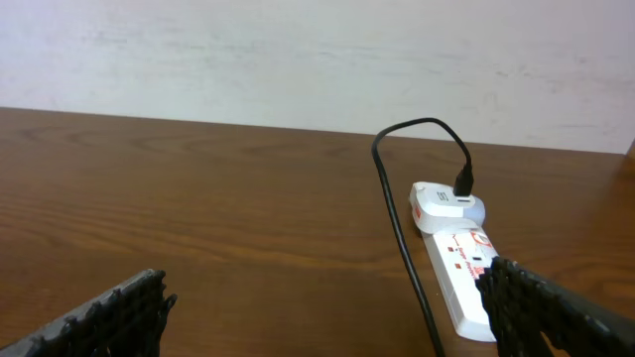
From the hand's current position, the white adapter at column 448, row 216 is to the right.
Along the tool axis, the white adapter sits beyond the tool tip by 0.21 meters.
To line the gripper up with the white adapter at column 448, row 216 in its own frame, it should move 0.14 meters to the right and 0.10 meters down.
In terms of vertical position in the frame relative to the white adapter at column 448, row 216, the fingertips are further down.
